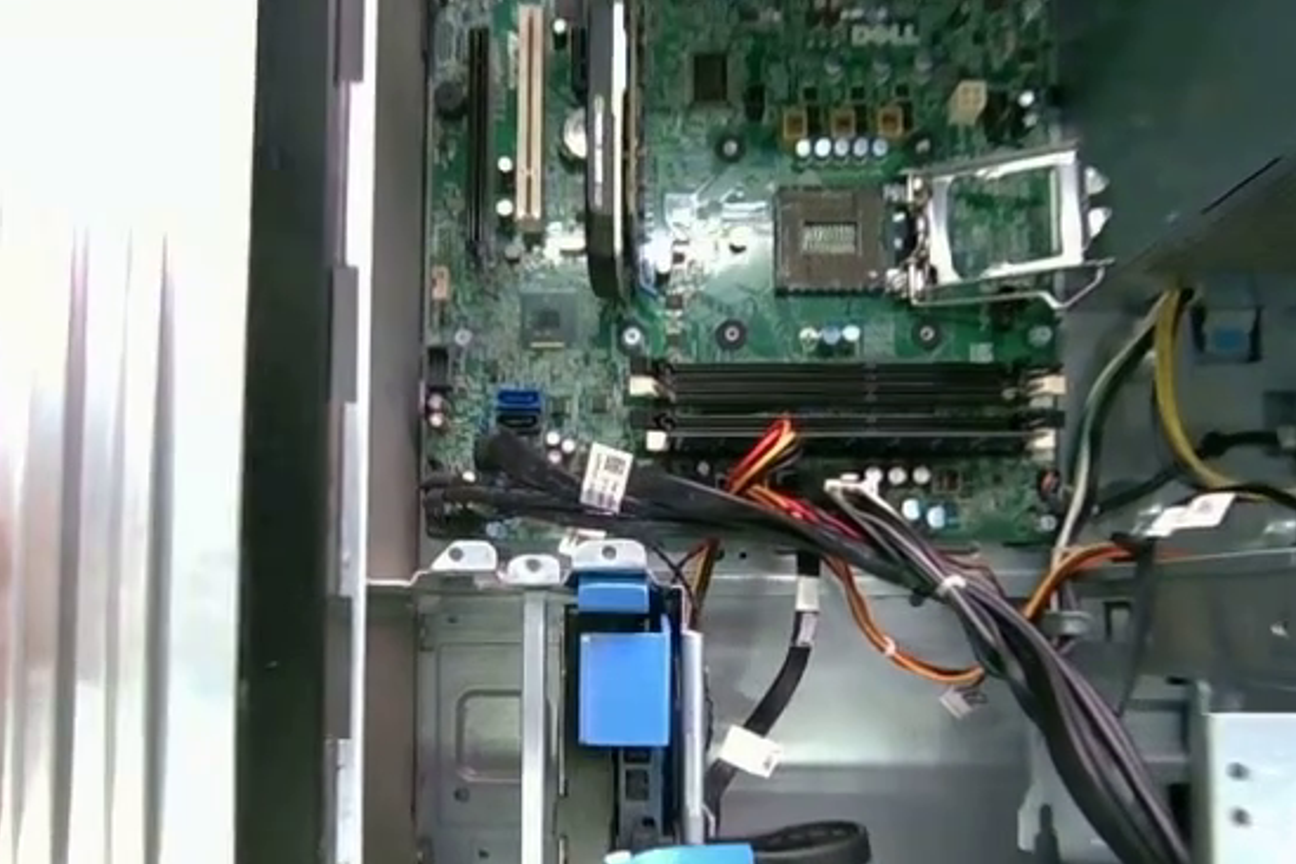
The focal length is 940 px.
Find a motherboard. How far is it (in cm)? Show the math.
Position in the image: (688, 251)
Endpoints: (428, 262), (1023, 262)
Size in pixels = 1023 - 428 = 595 px
Physical size ≈ 23.0 cm
Depth = focal length × physical size / size in pixels = 940 × 23.0 / 595 = 36.3 cm
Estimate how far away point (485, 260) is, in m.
0.367
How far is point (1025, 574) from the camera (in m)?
0.359
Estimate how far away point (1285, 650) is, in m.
0.232
